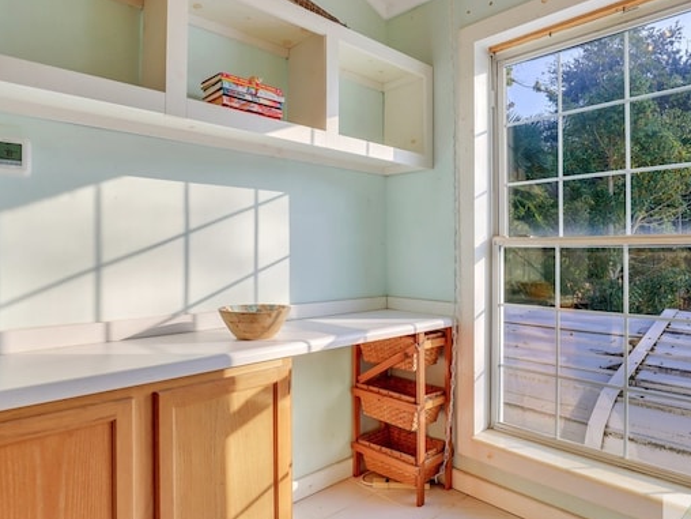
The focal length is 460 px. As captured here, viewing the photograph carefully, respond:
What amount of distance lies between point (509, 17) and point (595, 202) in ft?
3.11

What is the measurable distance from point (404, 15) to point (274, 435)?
7.55 ft

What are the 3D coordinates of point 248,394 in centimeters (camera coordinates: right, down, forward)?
(-32, 45, 156)

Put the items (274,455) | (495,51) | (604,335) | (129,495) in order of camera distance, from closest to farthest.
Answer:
(129,495) < (274,455) < (604,335) < (495,51)

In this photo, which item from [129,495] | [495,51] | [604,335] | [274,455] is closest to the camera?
[129,495]

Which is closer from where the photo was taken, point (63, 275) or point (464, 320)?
point (63, 275)

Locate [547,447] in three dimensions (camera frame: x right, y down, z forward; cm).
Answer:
(95, 88, 211)

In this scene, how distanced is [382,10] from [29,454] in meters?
2.63

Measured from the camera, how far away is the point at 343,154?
2.19 m

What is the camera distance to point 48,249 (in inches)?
63.3

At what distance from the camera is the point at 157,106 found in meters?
1.53

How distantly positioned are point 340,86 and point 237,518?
205 cm

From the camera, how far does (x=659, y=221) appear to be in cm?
178

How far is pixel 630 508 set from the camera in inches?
67.5

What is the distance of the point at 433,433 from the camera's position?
2.44m

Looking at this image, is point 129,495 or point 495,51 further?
point 495,51

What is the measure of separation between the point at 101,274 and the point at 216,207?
53cm

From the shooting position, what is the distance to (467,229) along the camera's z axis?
2.29 m

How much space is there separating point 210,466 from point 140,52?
4.96 feet

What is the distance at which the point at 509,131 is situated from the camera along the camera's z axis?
2.31 m

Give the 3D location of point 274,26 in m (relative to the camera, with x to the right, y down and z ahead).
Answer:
(-0.31, -1.00, 2.01)

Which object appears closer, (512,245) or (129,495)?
(129,495)

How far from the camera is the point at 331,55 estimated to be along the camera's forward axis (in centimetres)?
202
